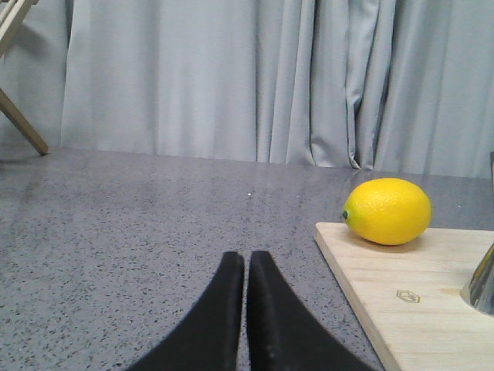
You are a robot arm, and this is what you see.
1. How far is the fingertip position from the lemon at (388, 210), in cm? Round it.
27 cm
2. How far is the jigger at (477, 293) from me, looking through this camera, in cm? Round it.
29 cm
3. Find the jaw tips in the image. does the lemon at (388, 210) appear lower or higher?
Higher
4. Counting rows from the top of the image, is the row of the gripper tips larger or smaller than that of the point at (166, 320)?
Smaller
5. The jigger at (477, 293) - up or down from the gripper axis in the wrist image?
Down
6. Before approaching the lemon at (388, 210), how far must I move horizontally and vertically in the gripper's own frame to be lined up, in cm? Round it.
13 cm right, 9 cm down
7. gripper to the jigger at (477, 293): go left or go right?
Right
